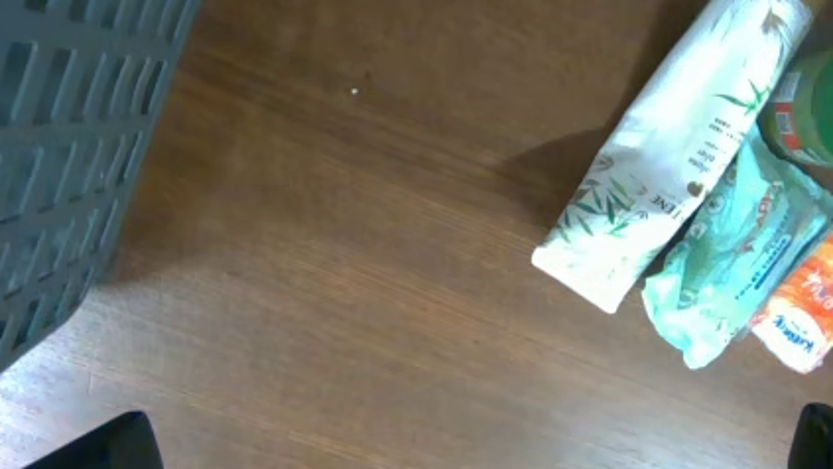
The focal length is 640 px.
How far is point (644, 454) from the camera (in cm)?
39.3
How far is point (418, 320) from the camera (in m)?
0.375
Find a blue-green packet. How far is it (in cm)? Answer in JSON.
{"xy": [765, 215], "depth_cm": 32.9}
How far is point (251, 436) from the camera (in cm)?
38.2
